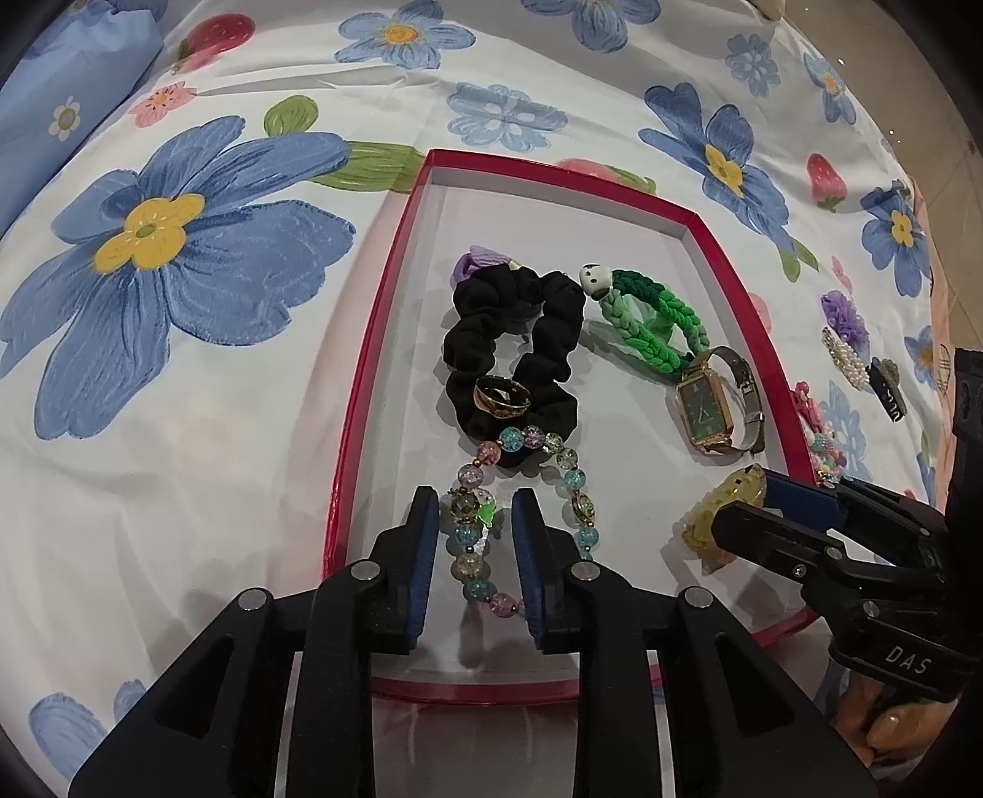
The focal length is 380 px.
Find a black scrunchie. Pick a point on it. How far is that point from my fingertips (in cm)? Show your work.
Where the fingertips would meet: at (473, 502), depth ~ 13.1 cm
Black scrunchie: at (496, 298), depth ~ 15.4 cm
Ahead = object depth - fingertip depth = 15.4 - 13.1 = 2.3 cm
Right of the fingertips ~ 1.0 cm
Down from the fingertips ~ -7.9 cm
Straight-line distance = sqrt(ahead**2 + right**2 + down**2) = sqrt(2.3**2 + 1.0**2 + (-7.9)**2) = 8.3 cm
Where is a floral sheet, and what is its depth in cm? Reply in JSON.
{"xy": [189, 281], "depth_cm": 14.6}
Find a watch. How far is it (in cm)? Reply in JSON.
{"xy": [704, 408], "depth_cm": 15.1}
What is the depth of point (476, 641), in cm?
10.6
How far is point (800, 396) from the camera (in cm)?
19.3
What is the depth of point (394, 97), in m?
0.252
